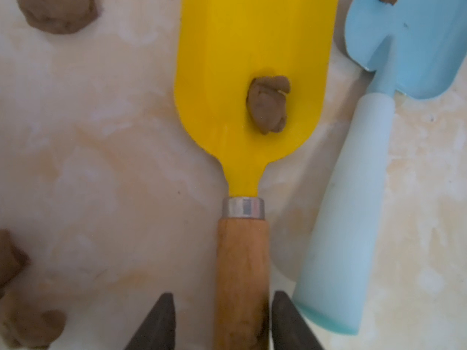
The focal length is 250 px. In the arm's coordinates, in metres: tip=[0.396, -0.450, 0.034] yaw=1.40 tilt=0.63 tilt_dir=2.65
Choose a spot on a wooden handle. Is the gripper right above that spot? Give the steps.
Wooden handle: pixel (241, 252)
Going straight down, the gripper lands at: (222, 305)
Error right in the image ≈ 0.007 m
Error up in the image ≈ 0.018 m
Image right, in the arm's axes = (cos(yaw), sin(yaw)) = (cos(1.40), sin(1.40)) = (0.170, 0.985)
Image up, in the arm's axes = (-sin(yaw), cos(yaw)) = (-0.985, 0.170)
Move = error right × image right + error up × image up = 0.007 × (0.170, 0.985) + 0.018 × (-0.985, 0.170) = (-0.017, 0.010) m
Goal = tip + move = (0.396, -0.450) + (-0.017, 0.010) = (0.379, -0.440) m
Length of the move = √((-0.017)² + 0.010²) = 0.01972 m
Lined up (within 0.02 m)? 0.01972 < 0.02, so yes
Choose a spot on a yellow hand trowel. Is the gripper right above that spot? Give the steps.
Yellow hand trowel: pixel (255, 41)
Going straight down, the gripper lands at: (222, 305)
Error right in the image ≈ 0.016 m
Error up in the image ≈ 0.102 m
Image right, in the arm's axes = (cos(yaw), sin(yaw)) = (cos(1.40), sin(1.40)) = (0.170, 0.985)
Image up, in the arm's axes = (-sin(yaw), cos(yaw)) = (-0.985, 0.170)
Move = error right × image right + error up × image up = 0.016 × (0.170, 0.985) + 0.102 × (-0.985, 0.170) = (-0.098, 0.033) m
Goal = tip + move = (0.396, -0.450) + (-0.098, 0.033) = (0.298, -0.417) m
Length of the move = √((-0.098)² + 0.033²) = 0.103 m
Lined up (within 0.02 m)? 0.103 ≥ 0.02, so no
